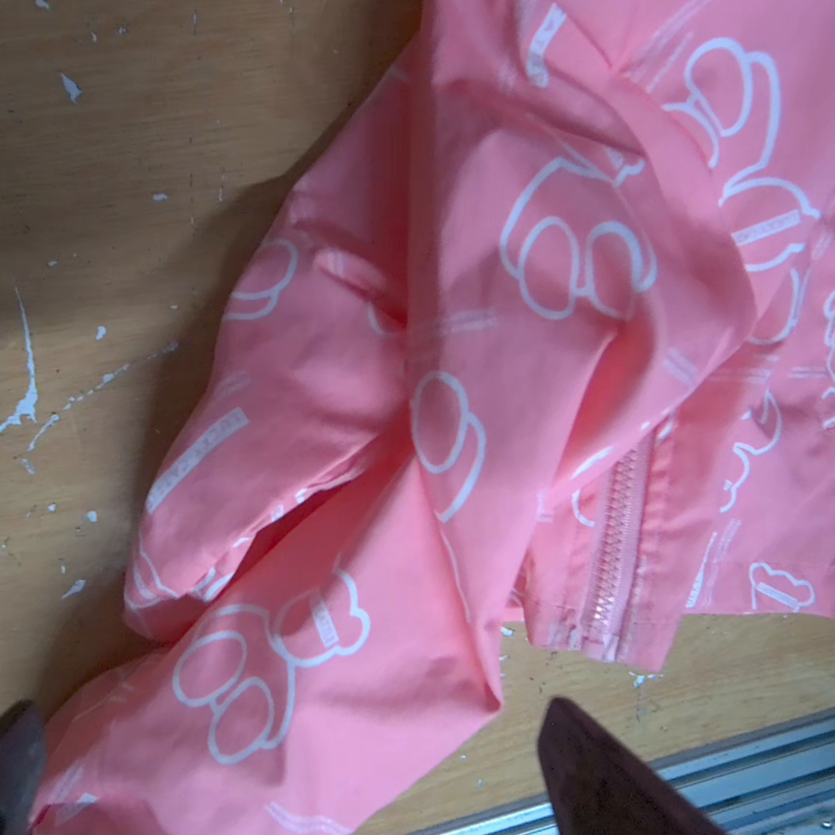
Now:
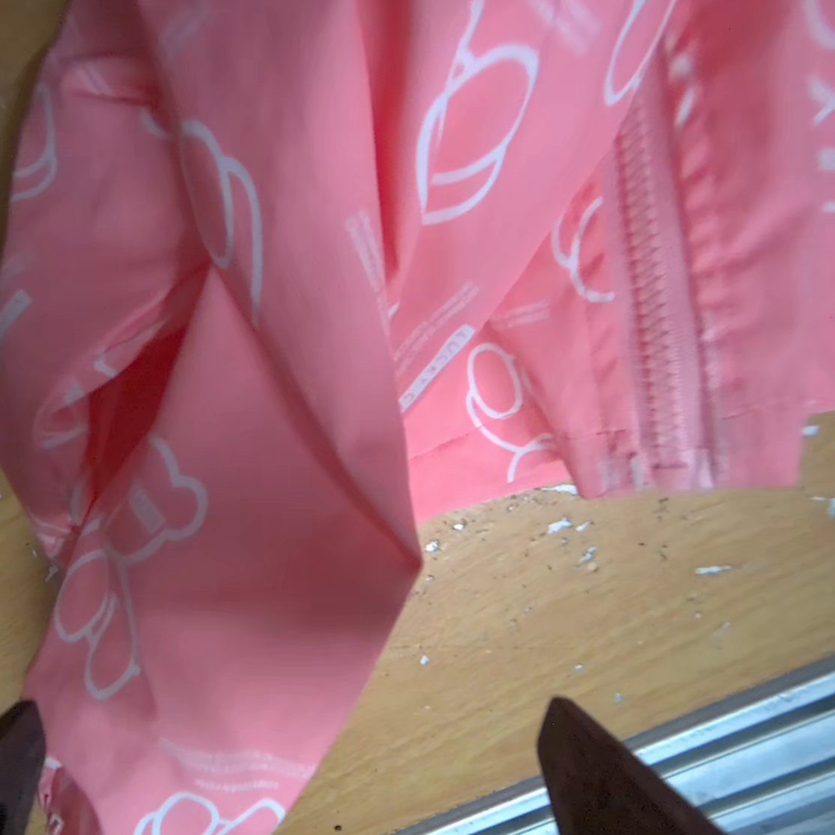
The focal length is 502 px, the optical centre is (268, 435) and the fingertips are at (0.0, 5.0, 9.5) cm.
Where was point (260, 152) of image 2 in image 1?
[499, 425]
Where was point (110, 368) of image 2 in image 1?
[301, 498]
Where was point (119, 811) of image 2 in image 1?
out of view
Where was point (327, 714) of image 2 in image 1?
[381, 796]
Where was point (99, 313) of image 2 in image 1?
[304, 453]
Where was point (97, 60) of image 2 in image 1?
[347, 253]
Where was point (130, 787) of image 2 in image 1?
out of view
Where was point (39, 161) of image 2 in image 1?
[262, 293]
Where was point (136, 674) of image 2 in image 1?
[266, 749]
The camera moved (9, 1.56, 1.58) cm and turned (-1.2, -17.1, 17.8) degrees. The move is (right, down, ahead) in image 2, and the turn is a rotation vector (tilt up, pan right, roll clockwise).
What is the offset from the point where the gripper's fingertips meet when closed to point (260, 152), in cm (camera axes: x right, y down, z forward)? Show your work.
In image 1: (499, 425)
Lens distortion: small
Without the rotation = (499, 425) rotated by (1.2, 17.1, -17.8) degrees = (694, 299)
Shift in x = 694 − 260 = 434 px
Pixels from centre = 694 − 268 = 426 px
Depth = (focal length × move right − pixels from centre × move ahead) ÷ shift = (502 × 9 − 426 × 1.58) ÷ 434 = (4518 − 673.08) ÷ 434 = 3844.92 ÷ 434 = 8.9 cm
Right of the camera ≈ -0.2 cm
Down from the camera ≈ -4.7 cm
From the fingertips = (right, down, depth) − fingertips = (-0.2, -4.7, 8.9) − (0.0, 5.0, 9.5) = (-0.2, -9.7, -0.6) cm
Would the fingertips close on that exact spot? no
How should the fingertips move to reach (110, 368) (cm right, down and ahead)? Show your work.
In image 1: (301, 498)
Lens distortion: small
Without the rotation = (301, 498) rotated by (1.2, 17.1, -17.8) degrees = (474, 453)
Shift in x = 474 − 110 = 364 px
Pixels from centre = 474 − 268 = 206 px
Depth = (focal length × move right − pixels from centre × move ahead) ÷ shift = (502 × 9 − 206 × 1.58) ÷ 364 = (4518 − 325.48) ÷ 364 = 4192.52 ÷ 364 = 11.5 cm
Right of the camera = (x − centre x) × depth ÷ focal length = (110 − 268) × 11.5 ÷ 502 = -3.6 cm
Down from the camera = (y − centre y) × depth ÷ focal length = (368 − 435) × 11.5 ÷ 502 = -1.5 cm
From the fingertips = (right, down, depth) − fingertips = (-3.6, -1.5, 11.5) − (0.0, 5.0, 9.5) = (-3.6, -6.5, 2.0) cm
Would the fingertips close on that exact spot? no
